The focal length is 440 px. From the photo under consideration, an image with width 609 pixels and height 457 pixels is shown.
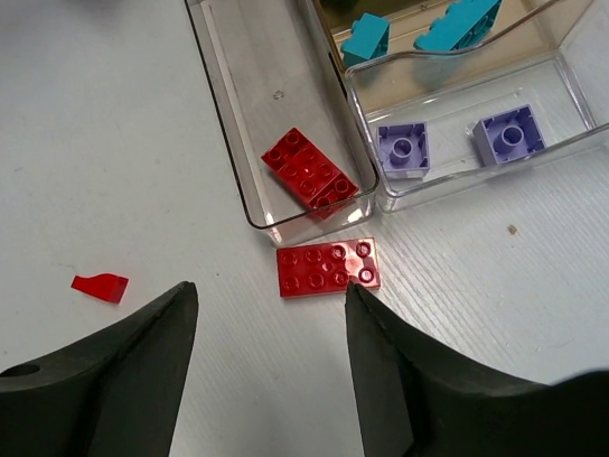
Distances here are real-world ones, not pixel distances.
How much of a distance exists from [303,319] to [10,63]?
0.339 metres

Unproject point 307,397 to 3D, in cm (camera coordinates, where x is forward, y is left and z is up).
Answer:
(27.8, -0.2, -10.8)

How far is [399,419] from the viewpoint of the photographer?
7.9cm

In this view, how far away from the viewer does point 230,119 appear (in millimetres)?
334

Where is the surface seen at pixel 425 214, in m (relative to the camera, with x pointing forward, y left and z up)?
(0.298, -0.081, 0.009)

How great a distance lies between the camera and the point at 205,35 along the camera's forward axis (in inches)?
14.02

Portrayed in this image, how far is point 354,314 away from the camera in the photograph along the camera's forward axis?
13.2 centimetres

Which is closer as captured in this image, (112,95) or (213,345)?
(213,345)

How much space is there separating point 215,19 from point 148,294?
0.740 feet

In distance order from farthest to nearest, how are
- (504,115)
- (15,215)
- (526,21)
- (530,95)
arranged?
(15,215) → (530,95) → (504,115) → (526,21)

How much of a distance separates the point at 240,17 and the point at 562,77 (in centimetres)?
24.3

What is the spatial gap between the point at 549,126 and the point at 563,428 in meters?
0.310

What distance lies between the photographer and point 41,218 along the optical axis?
0.334m

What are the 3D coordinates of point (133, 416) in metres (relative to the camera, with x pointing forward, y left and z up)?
(0.089, 0.036, -0.039)

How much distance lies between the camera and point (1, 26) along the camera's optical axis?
38.7 centimetres

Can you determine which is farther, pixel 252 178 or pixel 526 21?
pixel 252 178

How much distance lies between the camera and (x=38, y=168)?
1.134 feet

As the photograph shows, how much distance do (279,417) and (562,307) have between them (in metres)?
0.190

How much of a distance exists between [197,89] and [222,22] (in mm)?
61

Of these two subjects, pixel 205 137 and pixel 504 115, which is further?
pixel 205 137

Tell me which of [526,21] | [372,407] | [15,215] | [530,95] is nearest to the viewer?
[372,407]

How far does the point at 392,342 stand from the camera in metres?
0.094

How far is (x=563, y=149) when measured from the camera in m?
0.262
